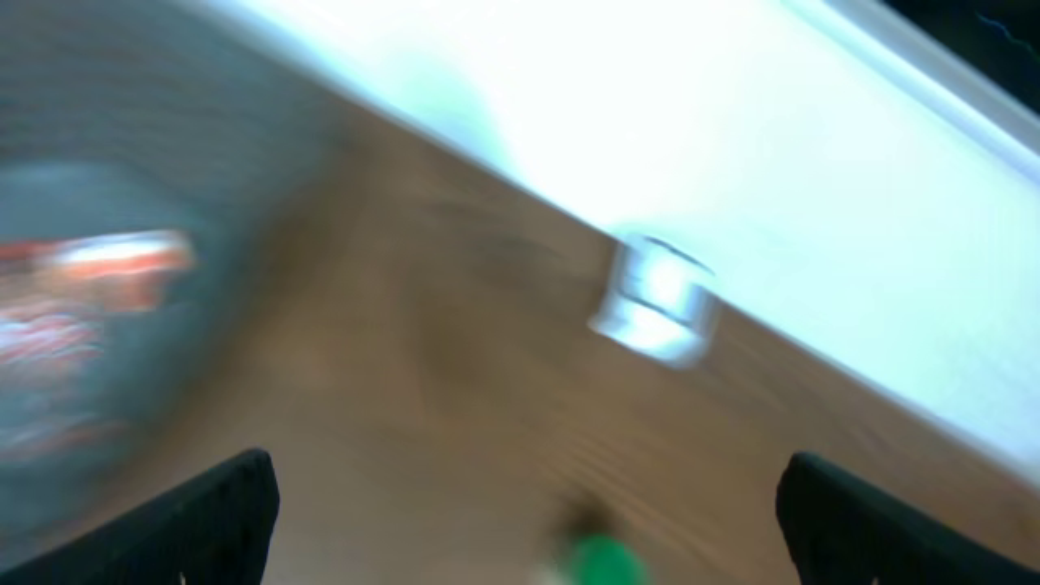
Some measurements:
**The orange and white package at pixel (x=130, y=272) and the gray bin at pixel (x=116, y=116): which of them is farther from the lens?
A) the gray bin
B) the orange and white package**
A)

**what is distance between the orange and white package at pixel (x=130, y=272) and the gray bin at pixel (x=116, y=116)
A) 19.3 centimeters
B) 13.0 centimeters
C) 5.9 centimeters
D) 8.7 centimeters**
A)

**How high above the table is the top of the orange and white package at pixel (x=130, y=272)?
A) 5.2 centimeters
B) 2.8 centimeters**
B)

